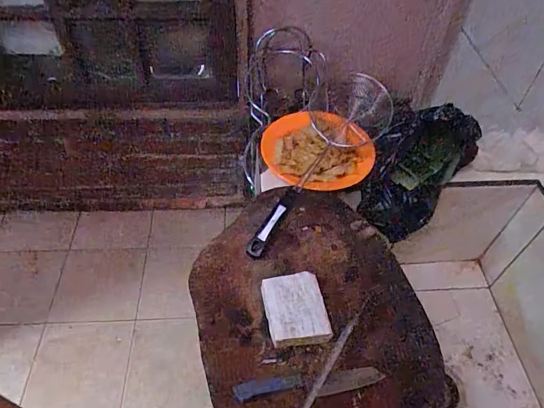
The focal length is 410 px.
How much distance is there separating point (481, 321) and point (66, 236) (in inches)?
54.85

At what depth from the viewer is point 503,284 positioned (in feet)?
2.884

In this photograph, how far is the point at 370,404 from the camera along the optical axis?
495 mm

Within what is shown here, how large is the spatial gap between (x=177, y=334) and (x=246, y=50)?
92.1 cm

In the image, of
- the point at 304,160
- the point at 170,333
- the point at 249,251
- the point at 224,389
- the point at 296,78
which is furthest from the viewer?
the point at 170,333

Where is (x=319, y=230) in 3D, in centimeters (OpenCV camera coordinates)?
(7.6, 4.3, 65.6)

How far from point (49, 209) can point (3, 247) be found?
19.9cm

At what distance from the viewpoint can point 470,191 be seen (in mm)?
793

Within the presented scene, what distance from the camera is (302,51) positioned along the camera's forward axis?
1.114 metres

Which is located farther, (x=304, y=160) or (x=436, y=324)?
(x=436, y=324)

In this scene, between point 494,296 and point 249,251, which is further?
point 494,296

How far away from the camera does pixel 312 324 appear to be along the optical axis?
529 mm

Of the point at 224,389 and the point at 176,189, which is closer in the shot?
the point at 224,389

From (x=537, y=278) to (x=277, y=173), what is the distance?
0.557 m

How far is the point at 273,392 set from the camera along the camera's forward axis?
49.8cm

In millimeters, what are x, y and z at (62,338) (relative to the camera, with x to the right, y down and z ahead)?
(-687, 440, 1342)

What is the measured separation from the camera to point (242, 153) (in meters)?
1.418

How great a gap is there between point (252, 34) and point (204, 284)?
771mm

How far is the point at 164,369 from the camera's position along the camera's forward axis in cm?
131.2

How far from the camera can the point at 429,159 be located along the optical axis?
0.727 metres

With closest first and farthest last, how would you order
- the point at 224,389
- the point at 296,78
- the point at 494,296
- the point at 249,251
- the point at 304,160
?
the point at 224,389 < the point at 249,251 < the point at 304,160 < the point at 494,296 < the point at 296,78

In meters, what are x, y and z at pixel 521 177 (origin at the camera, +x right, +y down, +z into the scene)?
(0.471, -0.049, 0.774)

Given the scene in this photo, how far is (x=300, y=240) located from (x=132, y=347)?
0.964 m
